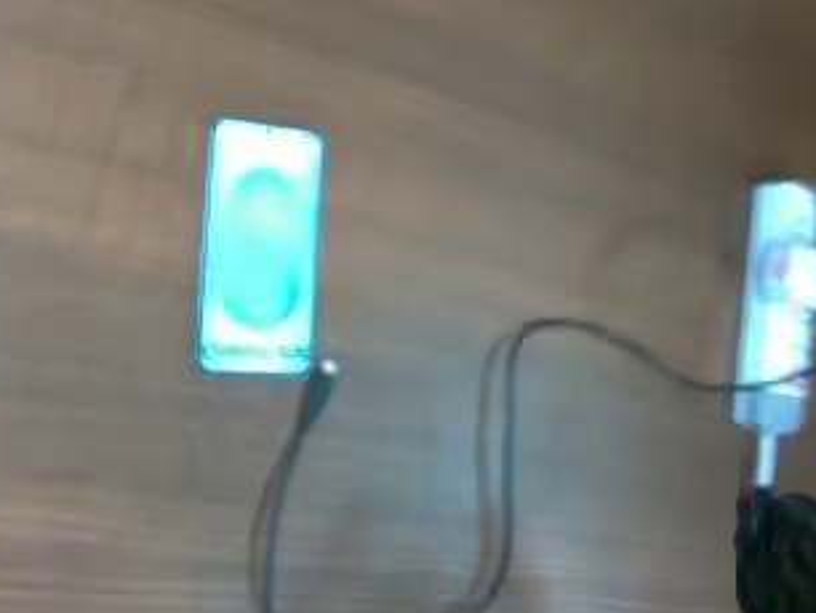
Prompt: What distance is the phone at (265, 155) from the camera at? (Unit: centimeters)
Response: I'd say 51.3 cm.

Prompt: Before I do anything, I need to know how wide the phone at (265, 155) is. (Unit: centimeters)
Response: Somewhere near 7.0 cm.

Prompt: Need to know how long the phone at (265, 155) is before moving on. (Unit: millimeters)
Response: 145 mm.

